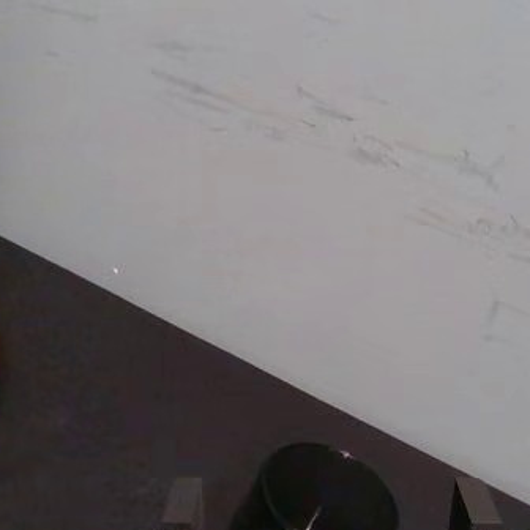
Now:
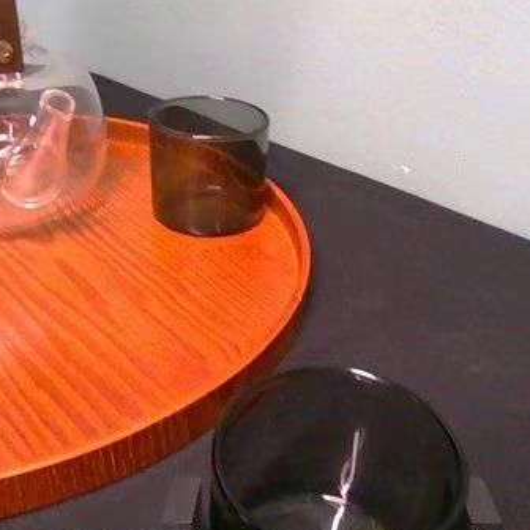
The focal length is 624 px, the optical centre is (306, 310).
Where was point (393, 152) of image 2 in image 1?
[105, 254]
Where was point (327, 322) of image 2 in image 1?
[4, 444]
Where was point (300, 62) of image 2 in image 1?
[15, 154]
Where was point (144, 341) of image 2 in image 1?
out of view
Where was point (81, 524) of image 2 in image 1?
out of view
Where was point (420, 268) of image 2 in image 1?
[113, 381]
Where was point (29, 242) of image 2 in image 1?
out of view
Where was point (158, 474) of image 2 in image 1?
out of view
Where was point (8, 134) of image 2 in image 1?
out of view
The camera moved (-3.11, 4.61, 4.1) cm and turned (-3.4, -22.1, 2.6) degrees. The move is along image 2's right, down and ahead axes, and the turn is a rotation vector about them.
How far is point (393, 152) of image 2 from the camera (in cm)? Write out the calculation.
In image 1: (105, 254)
Lens distortion: small
Without the rotation = (105, 254) rotated by (3.4, 22.1, -2.6) degrees = (349, 223)
Disparity in y = 223 - 152 = 71 px
Pixels from centre = 223 - 310 = -87 px
Depth = (focal length * move down - pixels from centre * move ahead) / disparity = (624 * 4.61 - (-87) * 4.1) / 71 = (2876.64 - (-356.7)) / 71 = 3233.34 / 71 = 45.5 cm
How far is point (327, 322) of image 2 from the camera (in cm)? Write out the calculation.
In image 1: (4, 444)
Lens distortion: small
Without the rotation = (4, 444) rotated by (3.4, 22.1, -2.6) degrees = (272, 401)
Disparity in y = 401 - 322 = 79 px
Pixels from centre = 401 - 310 = 91 px
Depth = (focal length * move down - pixels from centre * move ahead) / disparity = (624 * 4.61 - 91 * 4.1) / 79 = (2876.64 - 373.1) / 79 = 2503.54 / 79 = 31.7 cm
